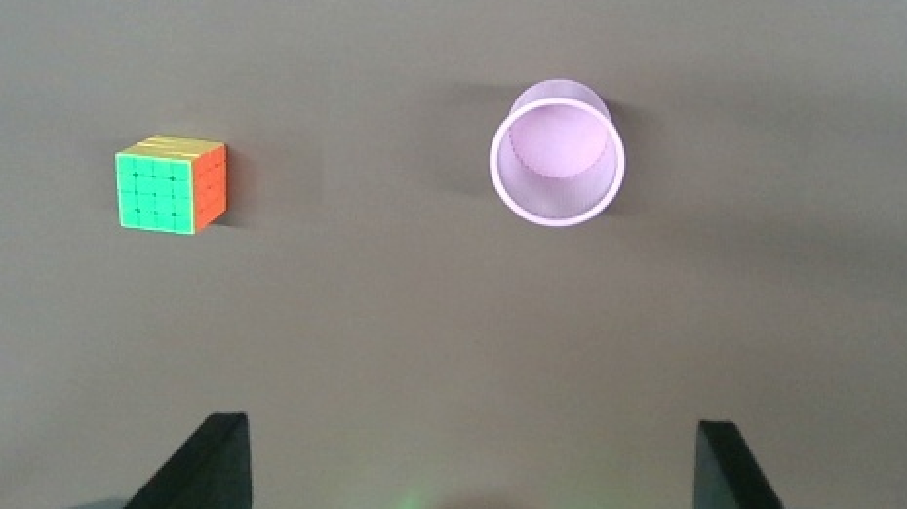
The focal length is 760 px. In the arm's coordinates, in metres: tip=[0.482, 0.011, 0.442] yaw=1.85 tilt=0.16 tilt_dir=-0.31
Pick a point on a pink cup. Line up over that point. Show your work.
Pink cup: pixel (554, 155)
Where the gripper would land: (556, 137)
Gap right in the picture: about -0.002 m
Gap up in the picture: about -0.013 m
Picture right, in the arm's axes = (cos(yaw), sin(yaw)) = (cos(1.85), sin(1.85)) = (-0.276, 0.961)
Picture up, in the arm's axes = (-sin(yaw), cos(yaw)) = (-0.961, -0.276)
Move = gap right * picture right + gap up * picture up = -0.002 * (-0.276, 0.961) + (-0.013) * (-0.961, -0.276) = (0.013, 0.002) m
New position = tip + move = (0.482, 0.011) + (0.013, 0.002) = (0.495, 0.013) m
Distance to move = sqrt(0.013^2 + 0.002^2) = 0.013 m
Already lined up (within 0.02 m)? 0.013 < 0.02, so yes
